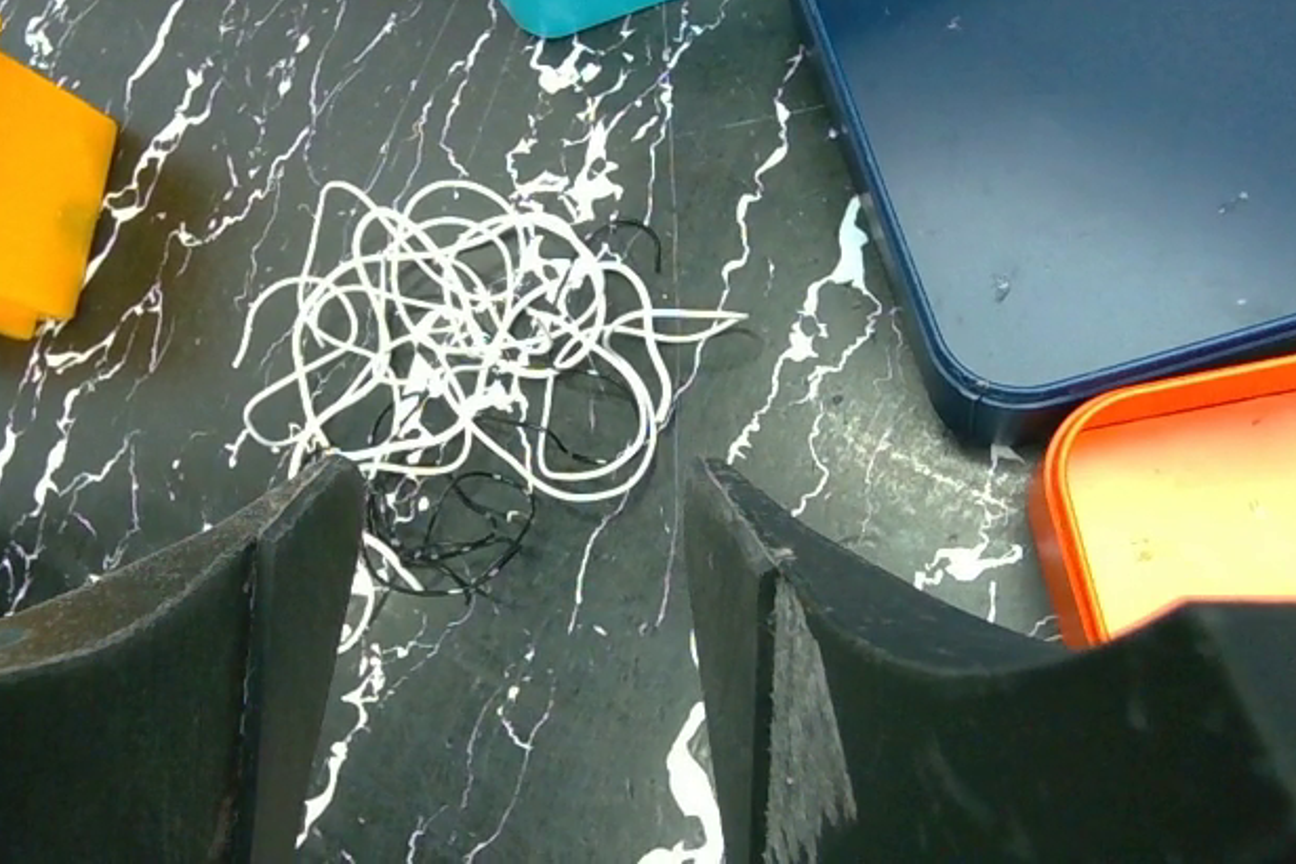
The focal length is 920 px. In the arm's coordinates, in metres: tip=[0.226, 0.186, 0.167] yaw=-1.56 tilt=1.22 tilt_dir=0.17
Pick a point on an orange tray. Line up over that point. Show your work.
Orange tray: at (1246, 480)
Spot straight below the gripper: (726, 564)
Offset right in the picture: about 0.139 m
Offset up in the picture: about 0.014 m
Picture right, in the arm's axes = (cos(yaw), sin(yaw)) = (cos(-1.56), sin(-1.56)) = (0.011, -1.000)
Picture up, in the arm's axes = (-sin(yaw), cos(yaw)) = (1.000, 0.011)
Move = offset right * picture right + offset up * picture up = 0.139 * (0.011, -1.000) + 0.014 * (1.000, 0.011) = (0.016, -0.139) m
Target = tip + move = (0.226, 0.186) + (0.016, -0.139) = (0.242, 0.047) m
Distance to move = sqrt(0.016^2 + (-0.139)^2) = 0.140 m
Lined up to begin with (within 0.02 m)? 0.140 >= 0.02, so no
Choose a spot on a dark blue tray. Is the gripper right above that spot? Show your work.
Dark blue tray: at (1135, 38)
Spot straight below the gripper: (726, 564)
Offset right in the picture: about 0.138 m
Offset up in the picture: about 0.150 m
Picture right, in the arm's axes = (cos(yaw), sin(yaw)) = (cos(-1.56), sin(-1.56)) = (0.011, -1.000)
Picture up, in the arm's axes = (-sin(yaw), cos(yaw)) = (1.000, 0.011)
Move = offset right * picture right + offset up * picture up = 0.138 * (0.011, -1.000) + 0.150 * (1.000, 0.011) = (0.152, -0.136) m
Target = tip + move = (0.226, 0.186) + (0.152, -0.136) = (0.378, 0.050) m
Distance to move = sqrt(0.152^2 + (-0.136)^2) = 0.204 m
Lined up (within 0.02 m)? 0.204 >= 0.02, so no
